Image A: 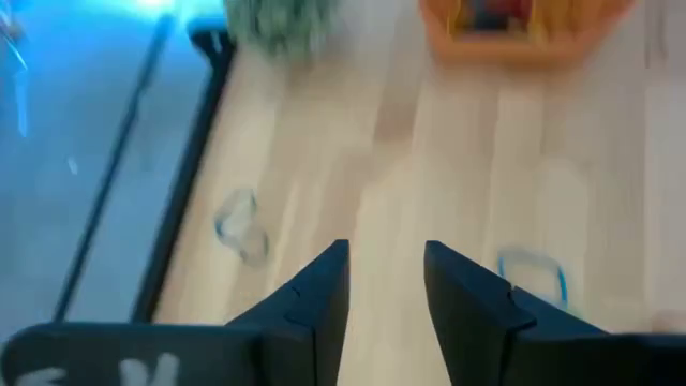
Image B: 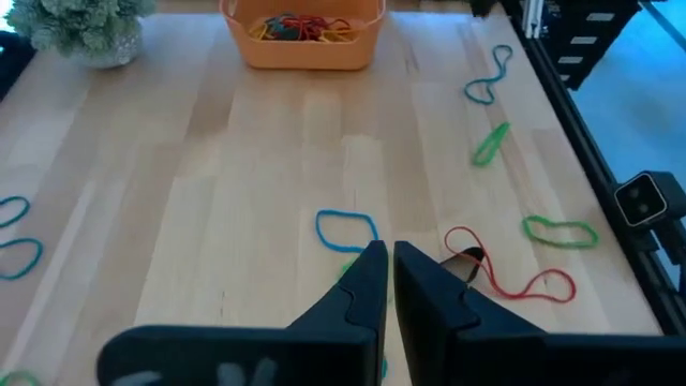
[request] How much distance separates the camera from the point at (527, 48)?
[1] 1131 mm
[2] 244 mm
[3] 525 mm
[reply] 3
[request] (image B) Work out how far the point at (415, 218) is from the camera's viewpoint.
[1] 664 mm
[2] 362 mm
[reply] 2
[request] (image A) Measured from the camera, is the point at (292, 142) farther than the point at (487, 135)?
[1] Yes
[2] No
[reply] 1
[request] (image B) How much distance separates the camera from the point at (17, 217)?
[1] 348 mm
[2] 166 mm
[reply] 1
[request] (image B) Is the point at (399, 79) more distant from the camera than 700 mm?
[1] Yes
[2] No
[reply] 2
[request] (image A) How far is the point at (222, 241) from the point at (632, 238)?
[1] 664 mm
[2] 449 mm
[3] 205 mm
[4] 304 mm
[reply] 2
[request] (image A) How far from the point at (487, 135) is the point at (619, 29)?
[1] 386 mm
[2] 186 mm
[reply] 2
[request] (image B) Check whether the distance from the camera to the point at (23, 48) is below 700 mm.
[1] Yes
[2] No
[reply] 1
